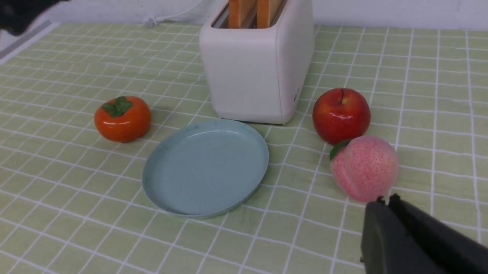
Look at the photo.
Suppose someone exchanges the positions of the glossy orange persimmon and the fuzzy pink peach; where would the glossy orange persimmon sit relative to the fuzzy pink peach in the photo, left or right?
right
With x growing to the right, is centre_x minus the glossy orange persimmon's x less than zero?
no
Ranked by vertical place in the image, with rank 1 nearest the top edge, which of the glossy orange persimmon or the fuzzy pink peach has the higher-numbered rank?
the fuzzy pink peach
